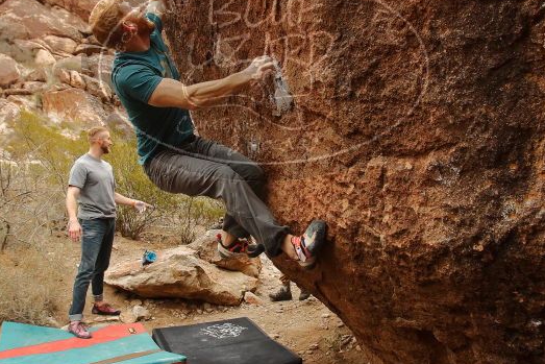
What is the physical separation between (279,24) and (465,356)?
1.58 meters

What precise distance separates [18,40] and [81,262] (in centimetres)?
1905

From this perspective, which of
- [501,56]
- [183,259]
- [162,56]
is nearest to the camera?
[501,56]

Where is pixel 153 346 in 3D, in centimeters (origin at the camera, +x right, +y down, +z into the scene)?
(-85, 117, 374)

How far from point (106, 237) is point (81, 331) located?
0.90m

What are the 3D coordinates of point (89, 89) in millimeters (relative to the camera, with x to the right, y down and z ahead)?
(-5928, -2996, 16850)

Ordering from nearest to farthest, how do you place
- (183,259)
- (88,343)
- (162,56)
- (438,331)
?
1. (438,331)
2. (162,56)
3. (88,343)
4. (183,259)

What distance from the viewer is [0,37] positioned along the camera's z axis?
19.9 metres

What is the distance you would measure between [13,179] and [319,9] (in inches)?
268

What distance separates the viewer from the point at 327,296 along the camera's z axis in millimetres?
2773

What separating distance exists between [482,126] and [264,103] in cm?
110

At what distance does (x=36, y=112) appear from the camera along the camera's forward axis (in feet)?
49.9

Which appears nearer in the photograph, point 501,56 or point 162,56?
point 501,56

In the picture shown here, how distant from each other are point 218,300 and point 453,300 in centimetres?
392

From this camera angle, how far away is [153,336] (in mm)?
4312

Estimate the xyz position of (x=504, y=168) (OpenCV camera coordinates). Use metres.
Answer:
(0.76, -0.04, 1.72)

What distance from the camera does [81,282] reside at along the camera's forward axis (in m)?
4.46

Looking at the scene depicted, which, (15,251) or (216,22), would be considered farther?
(15,251)

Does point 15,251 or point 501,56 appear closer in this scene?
point 501,56

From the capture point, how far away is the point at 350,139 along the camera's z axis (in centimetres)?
212

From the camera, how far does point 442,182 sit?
183 cm

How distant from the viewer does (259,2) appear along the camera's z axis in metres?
2.37

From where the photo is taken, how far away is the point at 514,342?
6.20ft
